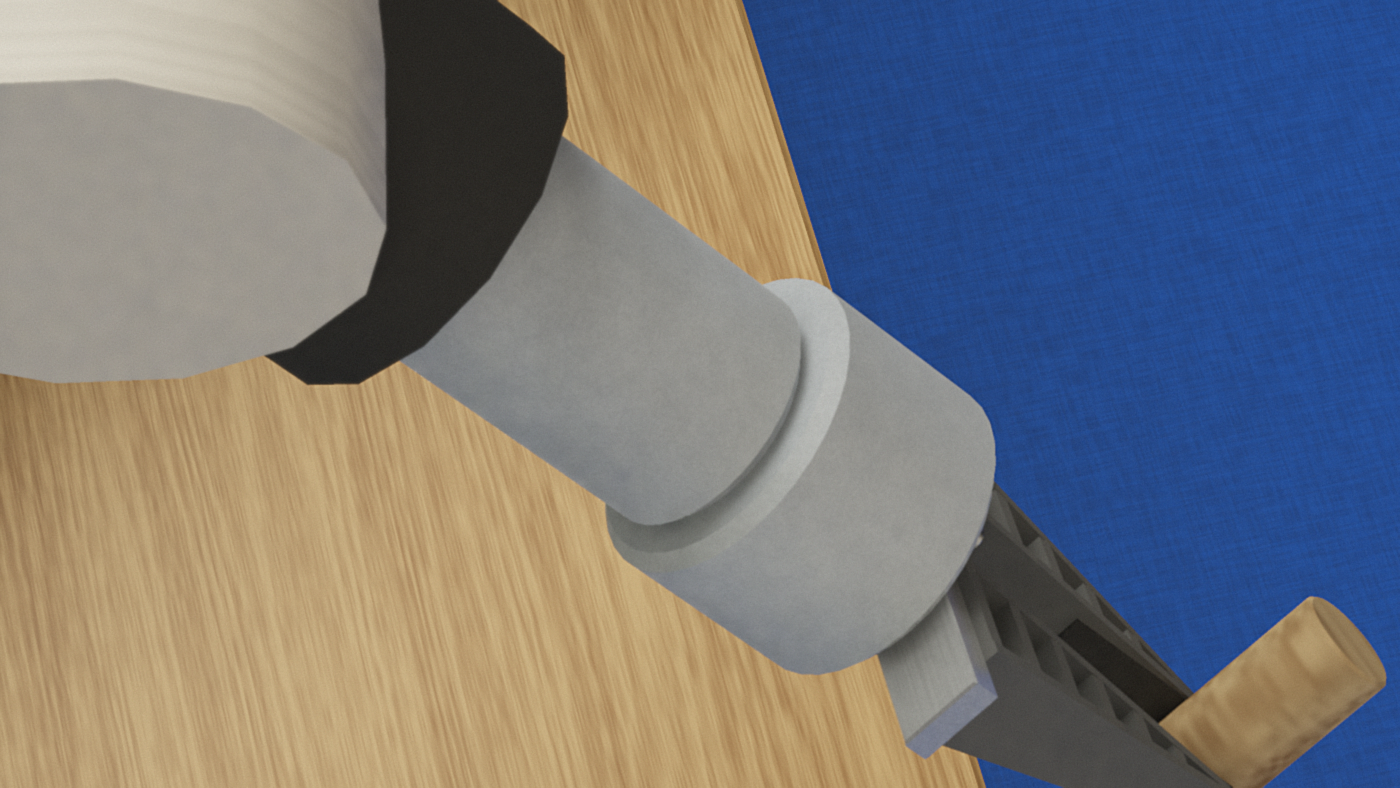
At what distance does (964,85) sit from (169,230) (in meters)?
1.232

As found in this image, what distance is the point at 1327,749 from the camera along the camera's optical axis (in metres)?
1.726

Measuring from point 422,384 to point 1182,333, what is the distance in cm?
86.8

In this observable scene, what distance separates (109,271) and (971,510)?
0.537 feet

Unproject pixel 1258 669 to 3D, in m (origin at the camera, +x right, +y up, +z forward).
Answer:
(0.102, -0.051, 0.808)

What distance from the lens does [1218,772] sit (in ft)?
2.661

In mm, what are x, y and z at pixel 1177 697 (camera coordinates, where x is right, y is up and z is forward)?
(90, -57, 826)

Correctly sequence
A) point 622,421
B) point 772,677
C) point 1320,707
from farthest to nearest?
point 772,677, point 1320,707, point 622,421

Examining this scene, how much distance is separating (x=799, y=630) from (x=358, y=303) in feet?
0.361

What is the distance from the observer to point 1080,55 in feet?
6.165

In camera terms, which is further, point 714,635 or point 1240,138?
point 1240,138

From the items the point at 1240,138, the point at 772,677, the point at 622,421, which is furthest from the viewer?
the point at 1240,138

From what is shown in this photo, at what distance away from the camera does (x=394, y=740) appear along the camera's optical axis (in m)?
0.945

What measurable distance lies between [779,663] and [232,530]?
232mm

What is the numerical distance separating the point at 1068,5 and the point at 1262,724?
110.9 cm

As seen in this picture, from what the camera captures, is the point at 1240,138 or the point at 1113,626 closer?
the point at 1113,626

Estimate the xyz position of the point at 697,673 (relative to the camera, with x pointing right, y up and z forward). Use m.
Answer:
(-0.001, -0.060, 0.953)

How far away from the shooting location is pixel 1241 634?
5.739 ft

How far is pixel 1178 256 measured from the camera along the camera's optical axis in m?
1.832

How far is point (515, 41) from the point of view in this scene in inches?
27.56

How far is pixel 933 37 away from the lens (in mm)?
1883

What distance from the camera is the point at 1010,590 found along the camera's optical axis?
805 millimetres

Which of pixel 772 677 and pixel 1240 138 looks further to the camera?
pixel 1240 138
